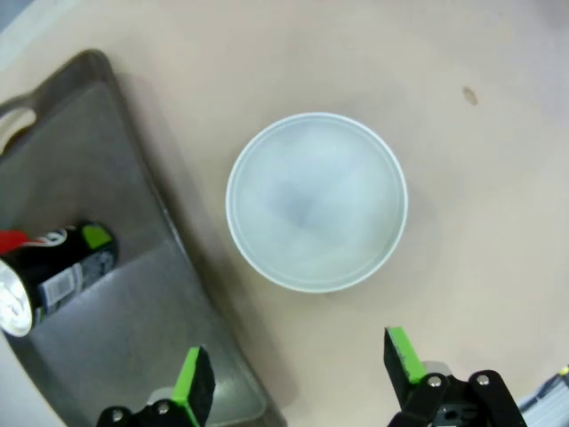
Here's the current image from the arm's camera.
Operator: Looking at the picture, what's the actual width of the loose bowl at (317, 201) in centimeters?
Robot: 11.1 cm
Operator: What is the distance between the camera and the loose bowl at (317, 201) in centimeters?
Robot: 23.8 cm
